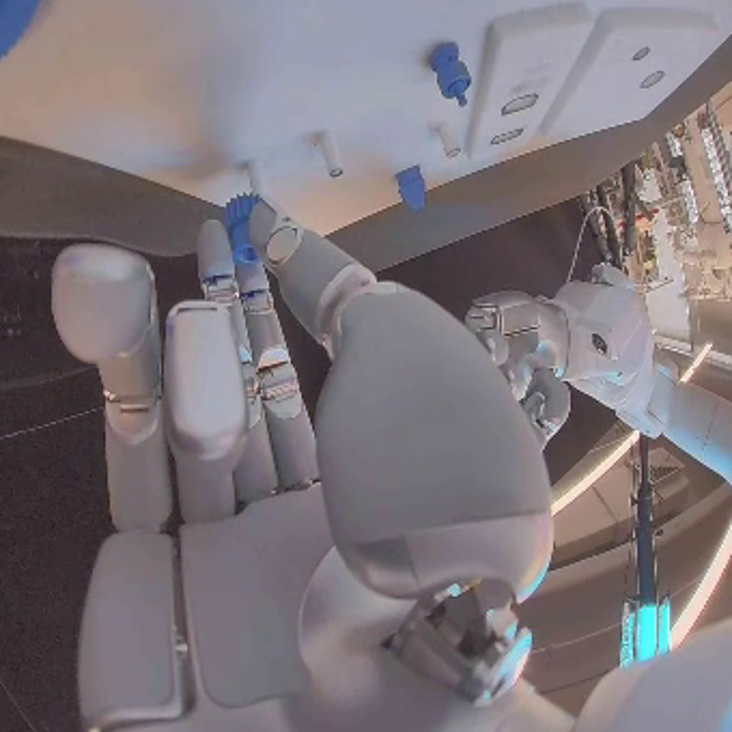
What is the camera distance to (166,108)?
71 millimetres

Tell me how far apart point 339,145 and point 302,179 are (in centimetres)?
3.4

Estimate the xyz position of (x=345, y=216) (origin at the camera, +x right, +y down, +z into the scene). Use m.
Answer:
(-0.018, -0.112, 0.257)

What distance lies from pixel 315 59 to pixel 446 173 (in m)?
0.180

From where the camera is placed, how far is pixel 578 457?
137.2cm

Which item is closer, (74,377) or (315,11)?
(315,11)

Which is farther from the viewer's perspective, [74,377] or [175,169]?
[74,377]

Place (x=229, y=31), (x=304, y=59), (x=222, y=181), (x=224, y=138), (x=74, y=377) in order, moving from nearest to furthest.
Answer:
(x=229, y=31)
(x=304, y=59)
(x=224, y=138)
(x=222, y=181)
(x=74, y=377)

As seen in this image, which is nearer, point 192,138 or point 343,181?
point 192,138

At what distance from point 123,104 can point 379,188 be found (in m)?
0.191

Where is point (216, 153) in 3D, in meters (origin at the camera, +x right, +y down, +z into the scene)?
(-0.069, -0.079, 0.108)

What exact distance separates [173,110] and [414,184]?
16.8cm

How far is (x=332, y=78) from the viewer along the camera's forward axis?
92 millimetres

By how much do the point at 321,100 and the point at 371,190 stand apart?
0.393 ft

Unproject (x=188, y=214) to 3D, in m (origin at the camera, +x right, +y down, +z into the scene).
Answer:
(-0.111, -0.075, 0.149)

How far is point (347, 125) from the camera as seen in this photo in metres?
0.127

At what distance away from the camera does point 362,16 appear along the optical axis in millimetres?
67

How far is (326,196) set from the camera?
0.659ft

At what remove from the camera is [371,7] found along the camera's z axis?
6.5 centimetres

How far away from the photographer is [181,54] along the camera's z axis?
0.055 metres

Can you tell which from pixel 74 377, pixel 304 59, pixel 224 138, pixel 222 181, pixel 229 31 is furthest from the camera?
pixel 74 377

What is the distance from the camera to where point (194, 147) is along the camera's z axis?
98 mm

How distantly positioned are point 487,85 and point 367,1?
0.260 ft
